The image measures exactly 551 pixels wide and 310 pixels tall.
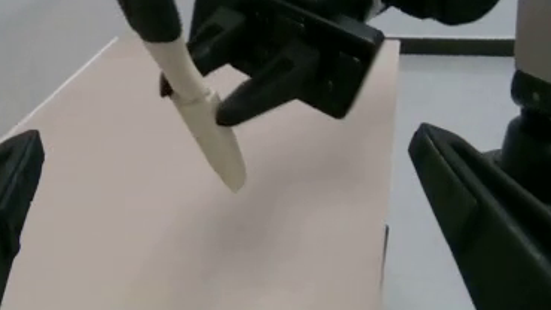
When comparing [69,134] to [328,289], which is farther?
[69,134]

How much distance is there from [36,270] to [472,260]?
0.484 metres

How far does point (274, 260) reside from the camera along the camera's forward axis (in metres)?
0.496

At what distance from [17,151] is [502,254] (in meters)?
0.106

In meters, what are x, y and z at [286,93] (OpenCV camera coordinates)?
(0.004, -0.033, 0.272)

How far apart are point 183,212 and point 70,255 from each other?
13.6 centimetres

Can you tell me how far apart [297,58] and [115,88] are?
24.69 inches

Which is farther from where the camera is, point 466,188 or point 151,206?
point 151,206

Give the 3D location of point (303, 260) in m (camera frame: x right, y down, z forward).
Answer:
(0.025, 0.107, 0.496)

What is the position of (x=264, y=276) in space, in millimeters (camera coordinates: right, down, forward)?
(-13, 120, 478)

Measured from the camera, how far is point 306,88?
301mm

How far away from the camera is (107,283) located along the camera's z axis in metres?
0.466

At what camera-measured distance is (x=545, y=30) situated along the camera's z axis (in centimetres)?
42.8

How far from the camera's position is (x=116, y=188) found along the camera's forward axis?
1.957 ft

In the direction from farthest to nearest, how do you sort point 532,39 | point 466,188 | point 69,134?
point 69,134 → point 532,39 → point 466,188

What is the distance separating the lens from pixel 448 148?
0.125 meters

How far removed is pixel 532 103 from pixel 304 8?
10.75 inches

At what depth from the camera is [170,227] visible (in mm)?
535

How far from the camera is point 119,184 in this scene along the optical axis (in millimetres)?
602

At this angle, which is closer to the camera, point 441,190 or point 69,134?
point 441,190

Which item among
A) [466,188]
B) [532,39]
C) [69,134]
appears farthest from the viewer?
[69,134]

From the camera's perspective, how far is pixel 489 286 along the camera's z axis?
0.105 metres

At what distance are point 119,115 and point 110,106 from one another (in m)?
0.037
